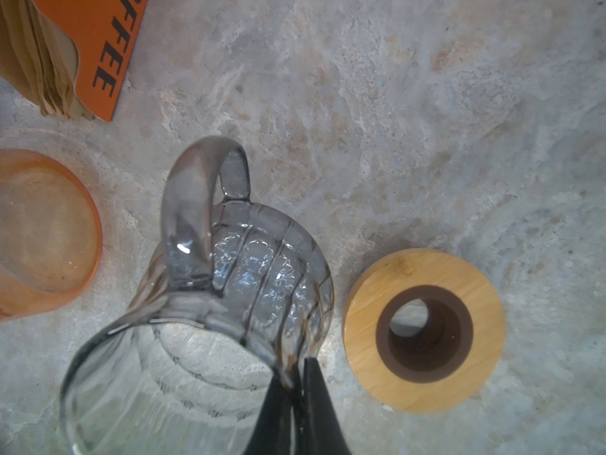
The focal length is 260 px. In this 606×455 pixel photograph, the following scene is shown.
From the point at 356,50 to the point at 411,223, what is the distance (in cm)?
11.6

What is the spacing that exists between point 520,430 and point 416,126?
22.9cm

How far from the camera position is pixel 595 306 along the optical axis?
0.189 metres

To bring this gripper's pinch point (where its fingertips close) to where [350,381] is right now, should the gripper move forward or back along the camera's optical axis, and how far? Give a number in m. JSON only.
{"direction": "forward", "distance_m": 0.102}

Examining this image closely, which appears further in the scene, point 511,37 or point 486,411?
point 486,411

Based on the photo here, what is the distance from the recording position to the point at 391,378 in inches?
6.59

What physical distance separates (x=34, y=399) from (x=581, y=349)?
16.59 inches

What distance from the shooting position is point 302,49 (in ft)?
0.561

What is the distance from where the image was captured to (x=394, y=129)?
17.7cm

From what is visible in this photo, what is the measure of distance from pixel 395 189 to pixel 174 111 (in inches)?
6.40

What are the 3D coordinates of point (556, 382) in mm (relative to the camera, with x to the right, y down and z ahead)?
(188, 108, 195)

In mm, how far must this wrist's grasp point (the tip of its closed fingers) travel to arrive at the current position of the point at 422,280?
104

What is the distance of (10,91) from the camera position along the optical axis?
172mm

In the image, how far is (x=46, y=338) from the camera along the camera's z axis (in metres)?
0.192

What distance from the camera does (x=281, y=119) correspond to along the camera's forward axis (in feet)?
0.577

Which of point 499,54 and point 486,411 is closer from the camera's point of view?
point 499,54

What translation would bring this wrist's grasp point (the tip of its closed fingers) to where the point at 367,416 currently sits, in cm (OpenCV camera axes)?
(5.4, 8.7, 10.5)

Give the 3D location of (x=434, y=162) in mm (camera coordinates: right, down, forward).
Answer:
(91, -42, 179)

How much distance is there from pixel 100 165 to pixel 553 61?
1.036 feet

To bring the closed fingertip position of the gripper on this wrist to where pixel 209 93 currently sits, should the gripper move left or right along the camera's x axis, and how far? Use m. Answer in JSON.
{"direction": "left", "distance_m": 0.061}

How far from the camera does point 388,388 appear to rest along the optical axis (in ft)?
0.552

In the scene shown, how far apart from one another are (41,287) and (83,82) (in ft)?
0.487

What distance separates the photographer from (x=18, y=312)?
0.543 ft

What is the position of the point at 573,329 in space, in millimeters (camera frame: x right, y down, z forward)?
(197, 69, 191)
